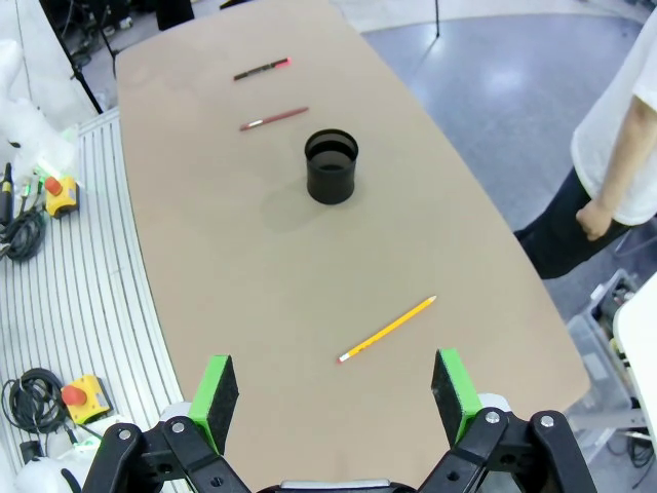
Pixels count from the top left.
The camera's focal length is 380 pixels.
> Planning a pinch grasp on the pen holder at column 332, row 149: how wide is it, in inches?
2.8 in.
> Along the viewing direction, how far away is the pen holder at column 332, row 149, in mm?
602 mm.
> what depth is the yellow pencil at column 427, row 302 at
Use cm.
55.5 cm.
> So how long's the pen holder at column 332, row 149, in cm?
12.1 cm.
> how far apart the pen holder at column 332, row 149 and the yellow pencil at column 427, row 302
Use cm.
29.0 cm.
